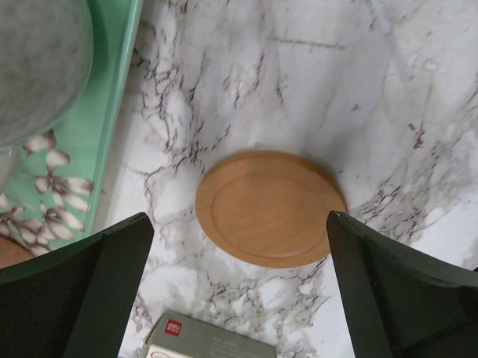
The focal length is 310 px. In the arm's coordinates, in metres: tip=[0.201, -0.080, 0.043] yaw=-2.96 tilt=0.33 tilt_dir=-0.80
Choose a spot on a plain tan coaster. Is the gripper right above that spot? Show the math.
Plain tan coaster: pixel (264, 202)
Spot straight below the gripper: (249, 187)
Offset right in the image ≈ 0.008 m
Offset up in the image ≈ -0.011 m
Image right, in the arm's axes = (cos(yaw), sin(yaw)) = (cos(-2.96), sin(-2.96)) = (-0.984, -0.181)
Image up, in the arm's axes = (-sin(yaw), cos(yaw)) = (0.181, -0.984)
Move = offset right × image right + offset up × image up = 0.008 × (-0.984, -0.181) + (-0.011) × (0.181, -0.984) = (-0.010, 0.009) m
Target = tip + move = (0.201, -0.080) + (-0.010, 0.009) = (0.191, -0.071) m
Length of the move = √((-0.010)² + 0.009²) = 0.013 m
Lined up (within 0.02 m)? 0.013 < 0.02, so yes
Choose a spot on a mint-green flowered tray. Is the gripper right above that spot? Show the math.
Mint-green flowered tray: pixel (49, 199)
Spot straight below the gripper: (249, 187)
Offset right in the image ≈ -0.140 m
Offset up in the image ≈ -0.030 m
Image right, in the arm's axes = (cos(yaw), sin(yaw)) = (cos(-2.96), sin(-2.96)) = (-0.984, -0.181)
Image up, in the arm's axes = (-sin(yaw), cos(yaw)) = (0.181, -0.984)
Move = offset right × image right + offset up × image up = -0.140 × (-0.984, -0.181) + (-0.030) × (0.181, -0.984) = (0.132, 0.055) m
Target = tip + move = (0.201, -0.080) + (0.132, 0.055) = (0.333, -0.025) m
Length of the move = √(0.132² + 0.055²) = 0.143 m
Lined up (within 0.02 m)? 0.143 ≥ 0.02, so no
